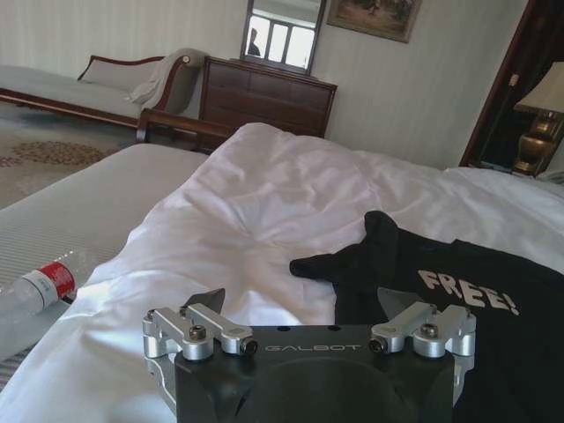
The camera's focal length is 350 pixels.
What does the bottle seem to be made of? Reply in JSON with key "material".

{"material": "plastic"}

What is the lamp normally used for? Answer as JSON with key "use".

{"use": "lighting a room"}

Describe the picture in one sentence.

A robot gripper is held over a bed with white bedding, where a black T-shirt and a plastic bottle lie, in a room with a chaise longue, a wooden dresser, a mirror and a lamp.

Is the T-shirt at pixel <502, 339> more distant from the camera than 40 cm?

Yes

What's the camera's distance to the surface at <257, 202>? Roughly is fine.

Approximately 71 cm

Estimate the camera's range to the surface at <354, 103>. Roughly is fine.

Approximately 352 cm

